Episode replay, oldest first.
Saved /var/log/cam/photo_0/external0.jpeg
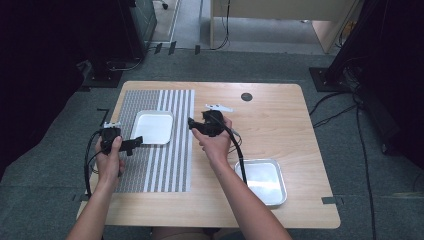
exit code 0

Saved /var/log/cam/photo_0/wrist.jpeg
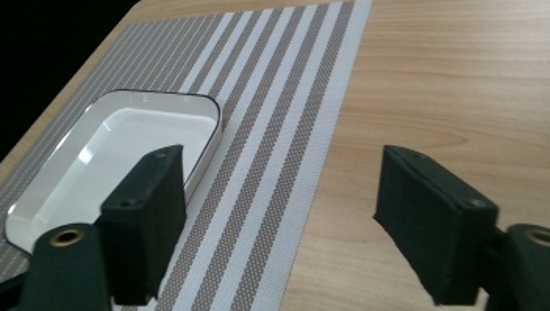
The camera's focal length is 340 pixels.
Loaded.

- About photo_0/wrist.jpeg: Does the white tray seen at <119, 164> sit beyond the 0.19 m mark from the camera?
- Yep.
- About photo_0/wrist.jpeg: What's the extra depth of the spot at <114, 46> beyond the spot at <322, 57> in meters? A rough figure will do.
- About 0.13 m.
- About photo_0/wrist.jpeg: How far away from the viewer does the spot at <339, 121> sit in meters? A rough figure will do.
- About 0.23 m.
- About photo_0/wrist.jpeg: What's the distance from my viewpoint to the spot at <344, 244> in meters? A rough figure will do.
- About 0.18 m.
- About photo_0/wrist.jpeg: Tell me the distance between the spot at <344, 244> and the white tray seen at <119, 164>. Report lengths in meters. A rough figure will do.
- About 0.19 m.
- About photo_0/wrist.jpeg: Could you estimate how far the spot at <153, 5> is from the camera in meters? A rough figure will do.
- About 0.42 m.
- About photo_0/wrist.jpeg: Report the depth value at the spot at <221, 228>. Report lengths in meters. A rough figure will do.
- About 0.21 m.
